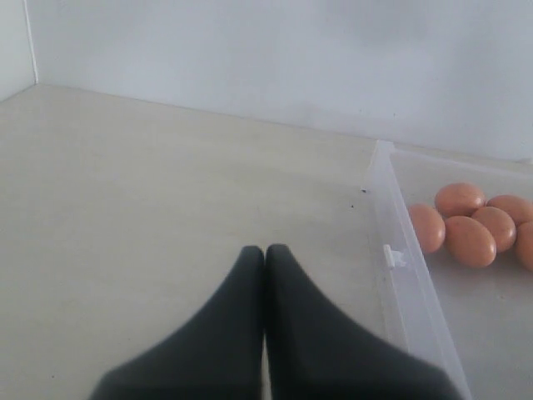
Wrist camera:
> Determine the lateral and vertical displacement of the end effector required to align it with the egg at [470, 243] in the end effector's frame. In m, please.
right by 0.137, down by 0.065
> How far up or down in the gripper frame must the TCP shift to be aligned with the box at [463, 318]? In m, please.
down by 0.095
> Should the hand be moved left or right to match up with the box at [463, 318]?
right
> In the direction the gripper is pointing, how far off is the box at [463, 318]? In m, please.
0.106
